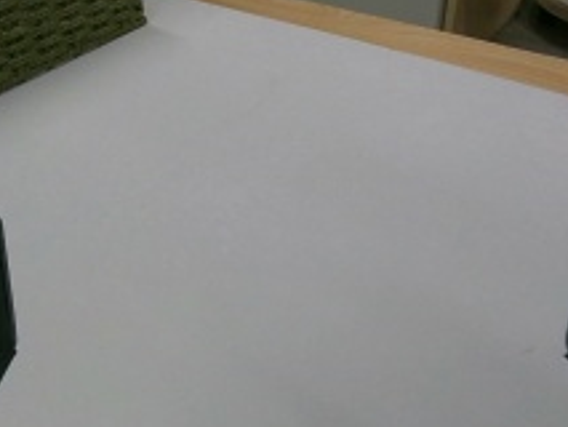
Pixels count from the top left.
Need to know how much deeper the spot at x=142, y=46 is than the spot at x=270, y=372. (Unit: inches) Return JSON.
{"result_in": 9.9}

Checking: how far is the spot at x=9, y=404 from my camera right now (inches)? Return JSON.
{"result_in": 9.2}

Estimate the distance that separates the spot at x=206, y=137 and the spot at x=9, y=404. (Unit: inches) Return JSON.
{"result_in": 8.2}

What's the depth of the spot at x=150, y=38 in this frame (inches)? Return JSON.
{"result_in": 20.0}

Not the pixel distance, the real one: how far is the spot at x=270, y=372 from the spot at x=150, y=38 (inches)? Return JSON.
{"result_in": 14.3}

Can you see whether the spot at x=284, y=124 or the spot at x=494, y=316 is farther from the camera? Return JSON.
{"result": "spot at x=284, y=124"}

